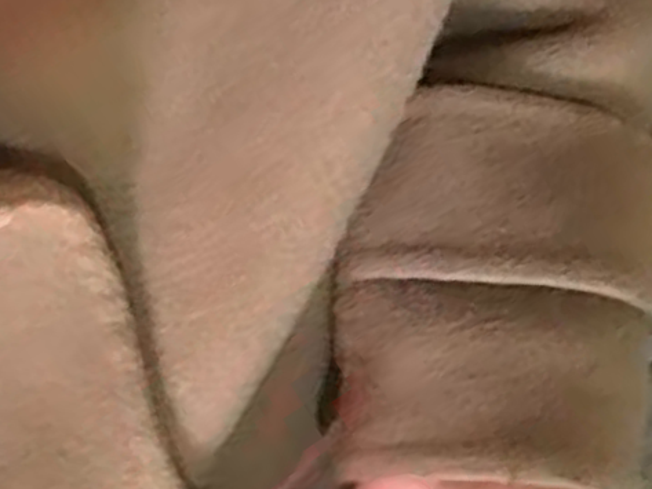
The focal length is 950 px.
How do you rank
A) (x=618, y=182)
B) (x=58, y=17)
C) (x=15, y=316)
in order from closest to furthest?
(x=58, y=17) → (x=15, y=316) → (x=618, y=182)

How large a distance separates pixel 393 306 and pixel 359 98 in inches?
2.97

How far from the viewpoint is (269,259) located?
204 millimetres

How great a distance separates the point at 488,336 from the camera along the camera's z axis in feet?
0.75

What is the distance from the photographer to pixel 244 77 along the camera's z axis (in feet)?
0.63

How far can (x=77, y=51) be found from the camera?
0.608ft

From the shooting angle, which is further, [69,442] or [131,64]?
[69,442]

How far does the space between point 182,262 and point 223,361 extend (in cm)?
2.4

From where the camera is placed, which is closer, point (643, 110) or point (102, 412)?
point (102, 412)

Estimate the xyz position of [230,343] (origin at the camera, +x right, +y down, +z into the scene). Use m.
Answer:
(-0.021, 0.022, 0.211)

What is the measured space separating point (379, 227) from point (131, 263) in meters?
0.07

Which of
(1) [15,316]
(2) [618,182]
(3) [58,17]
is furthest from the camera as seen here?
(2) [618,182]

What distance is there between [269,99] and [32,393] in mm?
87

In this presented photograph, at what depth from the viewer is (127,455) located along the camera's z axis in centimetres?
21.8

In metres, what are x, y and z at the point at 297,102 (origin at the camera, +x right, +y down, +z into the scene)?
(-0.006, -0.028, 0.191)

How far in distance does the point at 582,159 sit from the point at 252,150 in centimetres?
9.5

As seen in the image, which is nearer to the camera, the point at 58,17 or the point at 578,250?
the point at 58,17

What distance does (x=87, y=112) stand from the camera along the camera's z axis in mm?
196

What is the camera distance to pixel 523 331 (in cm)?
22.7

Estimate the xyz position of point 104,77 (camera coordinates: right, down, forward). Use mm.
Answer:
(-44, -33, 193)

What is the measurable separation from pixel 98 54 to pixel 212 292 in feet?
0.18

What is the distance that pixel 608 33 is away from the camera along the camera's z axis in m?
0.26

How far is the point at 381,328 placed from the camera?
24.9 centimetres
